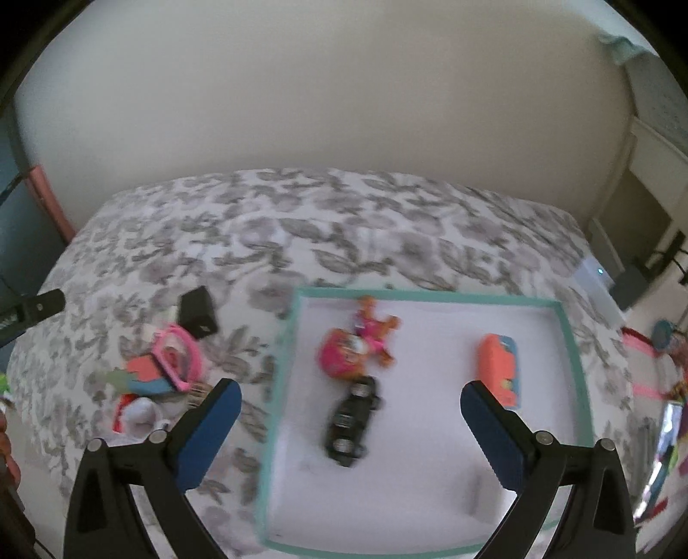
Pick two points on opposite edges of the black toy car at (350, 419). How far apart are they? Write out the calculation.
Real size ≈ 2.8 cm
Opposite edges: (332, 413), (369, 425)
Apparent size = √((369 - 332)² + (425 - 413)²) = 39 px
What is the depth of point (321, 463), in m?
0.185
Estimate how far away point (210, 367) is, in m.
0.238
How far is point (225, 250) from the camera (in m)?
0.331
